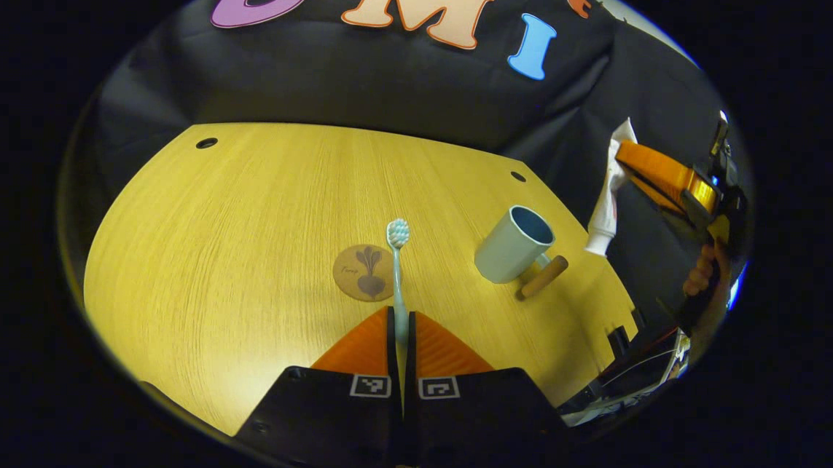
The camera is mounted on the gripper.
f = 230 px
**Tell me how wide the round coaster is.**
about 6.9 centimetres

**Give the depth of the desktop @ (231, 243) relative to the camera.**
about 22.6 centimetres

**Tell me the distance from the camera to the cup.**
about 25.7 centimetres

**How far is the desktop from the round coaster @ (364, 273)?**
about 17.2 centimetres

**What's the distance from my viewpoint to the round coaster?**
about 25.9 centimetres

